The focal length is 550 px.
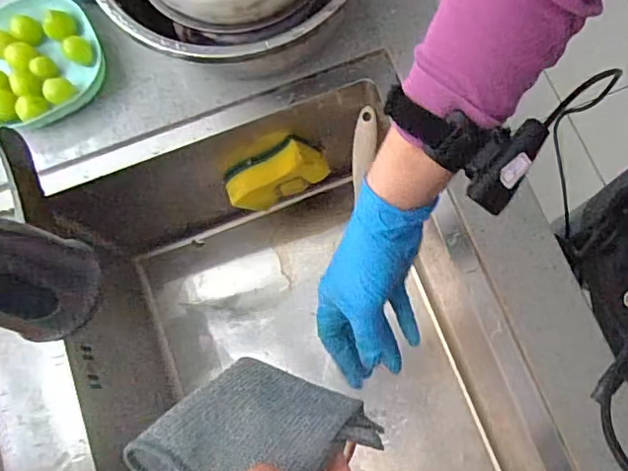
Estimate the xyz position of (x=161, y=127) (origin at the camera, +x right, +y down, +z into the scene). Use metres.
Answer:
(-0.145, -0.104, 0.559)

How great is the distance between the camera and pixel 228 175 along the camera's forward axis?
0.642 metres

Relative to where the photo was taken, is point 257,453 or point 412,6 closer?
point 257,453

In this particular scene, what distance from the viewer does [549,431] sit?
0.440 meters

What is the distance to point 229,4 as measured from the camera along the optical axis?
464 millimetres

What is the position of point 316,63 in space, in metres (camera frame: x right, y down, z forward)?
(0.004, -0.169, 0.552)

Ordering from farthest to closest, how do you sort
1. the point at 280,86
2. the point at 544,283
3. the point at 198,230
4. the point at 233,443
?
the point at 198,230
the point at 280,86
the point at 544,283
the point at 233,443

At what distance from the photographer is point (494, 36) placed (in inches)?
12.46

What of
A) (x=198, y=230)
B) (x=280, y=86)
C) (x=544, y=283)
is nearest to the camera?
(x=544, y=283)

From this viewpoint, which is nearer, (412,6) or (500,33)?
(500,33)

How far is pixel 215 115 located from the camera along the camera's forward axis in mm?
556

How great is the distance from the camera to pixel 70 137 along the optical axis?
22.34 inches

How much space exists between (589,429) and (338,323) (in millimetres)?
226

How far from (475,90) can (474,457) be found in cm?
48.0

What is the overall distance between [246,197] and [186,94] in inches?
5.05

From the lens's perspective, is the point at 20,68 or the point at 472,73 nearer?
the point at 472,73

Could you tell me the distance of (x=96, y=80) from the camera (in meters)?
0.574

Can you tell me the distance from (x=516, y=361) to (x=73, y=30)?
52.9cm

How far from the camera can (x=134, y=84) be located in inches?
22.56

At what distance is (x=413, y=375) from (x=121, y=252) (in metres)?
0.392

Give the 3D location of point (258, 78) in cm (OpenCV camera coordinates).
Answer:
(-5.2, -15.2, 55.1)

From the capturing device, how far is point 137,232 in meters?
0.700

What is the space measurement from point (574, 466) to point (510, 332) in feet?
0.392
